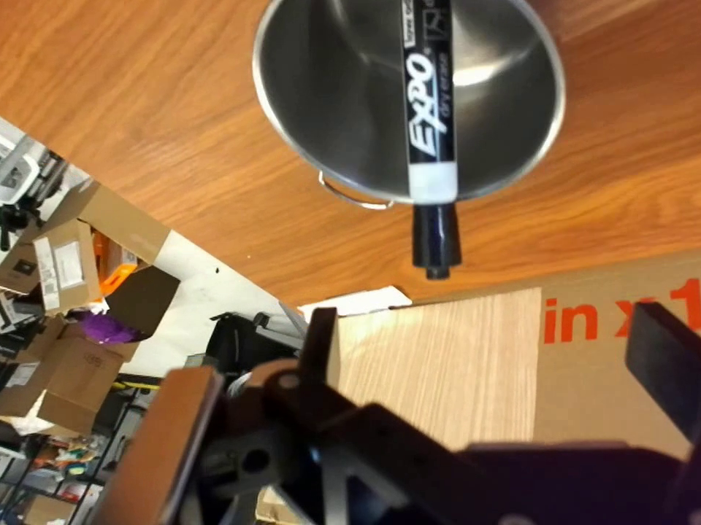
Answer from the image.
> camera to the black Expo marker near (431,110) distance pls
Measure in meters.
~0.18 m
> If I'm looking through this camera, how far away is pixel (504,435)? Measure in meters.
~0.31 m
> What is the distance between the camera and pixel (76,327)? Measure in meters.
~2.51 m
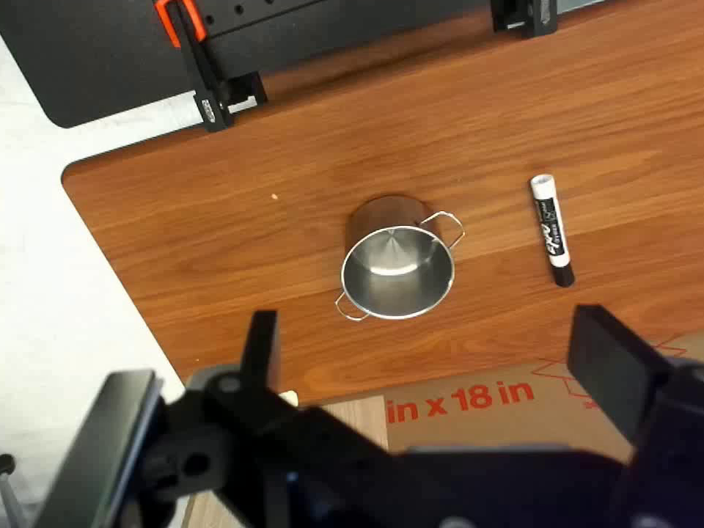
> camera to the wooden table near (215,219) distance pls
Measure in meters.
~0.52 m
> If I'm looking through this camera, how far away is pixel (57,199)? Measure in meters.
~1.39 m
> What is the distance between the camera and the small steel pot near (397,285)? Measure in meters.
~0.53 m
